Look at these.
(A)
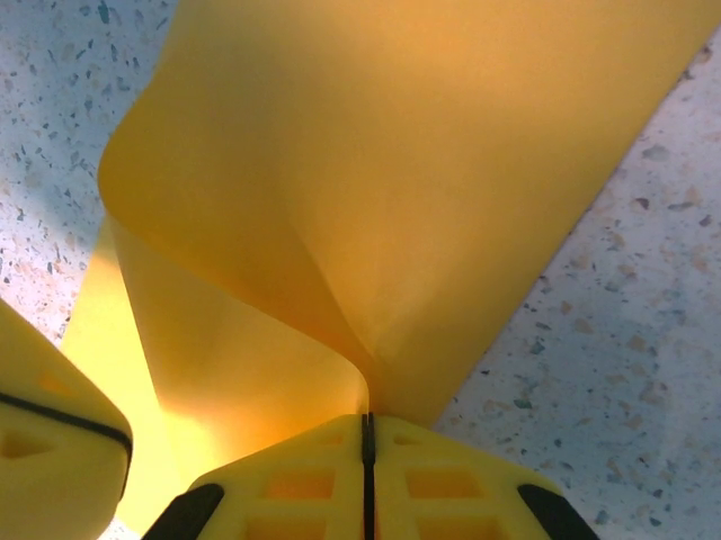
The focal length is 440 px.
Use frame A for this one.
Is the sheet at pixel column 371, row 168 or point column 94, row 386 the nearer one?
Point column 94, row 386.

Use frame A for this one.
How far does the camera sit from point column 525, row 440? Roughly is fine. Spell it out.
Nine centimetres.

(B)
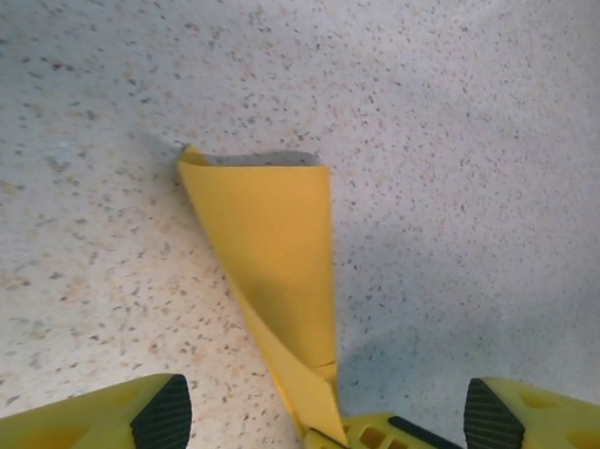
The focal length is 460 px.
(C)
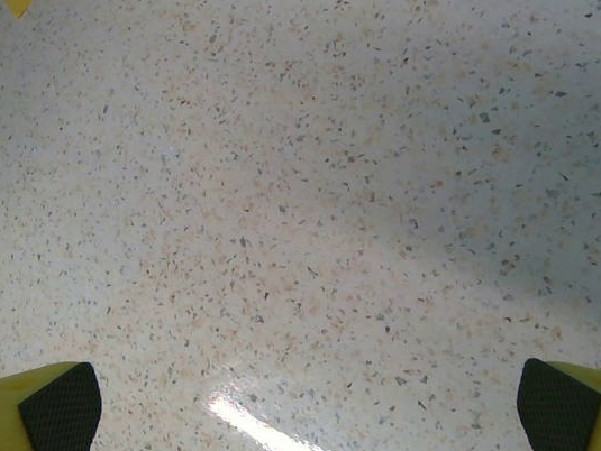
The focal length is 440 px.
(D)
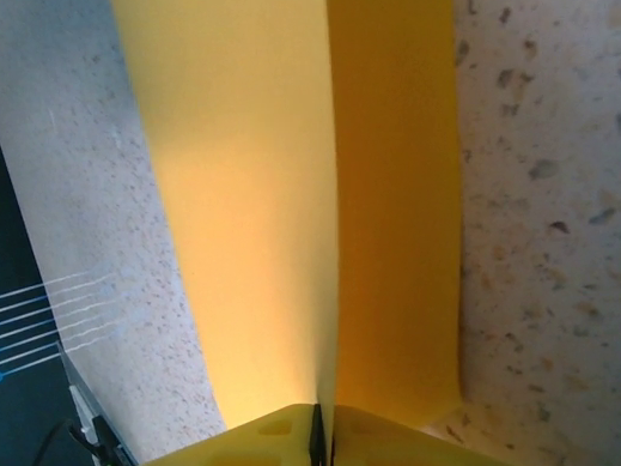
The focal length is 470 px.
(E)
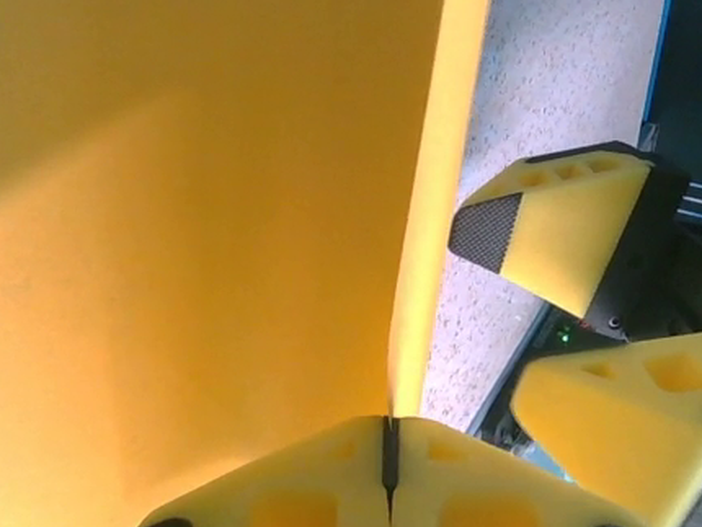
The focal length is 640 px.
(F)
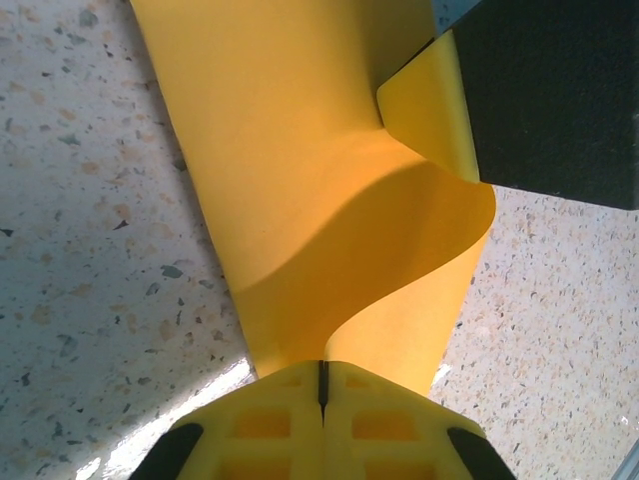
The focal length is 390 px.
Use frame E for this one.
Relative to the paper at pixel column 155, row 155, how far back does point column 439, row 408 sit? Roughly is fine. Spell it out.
Twenty centimetres.

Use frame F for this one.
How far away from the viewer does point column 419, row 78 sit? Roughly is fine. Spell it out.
Nine centimetres.

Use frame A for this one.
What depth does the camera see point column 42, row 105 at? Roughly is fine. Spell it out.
Eleven centimetres.

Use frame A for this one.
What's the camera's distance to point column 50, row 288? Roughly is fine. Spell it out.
Twelve centimetres.

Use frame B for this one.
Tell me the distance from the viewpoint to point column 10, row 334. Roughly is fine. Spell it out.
Fifteen centimetres.

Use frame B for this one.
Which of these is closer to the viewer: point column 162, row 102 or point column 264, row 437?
Point column 162, row 102.

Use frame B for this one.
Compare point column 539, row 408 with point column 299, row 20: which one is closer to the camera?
Point column 539, row 408.

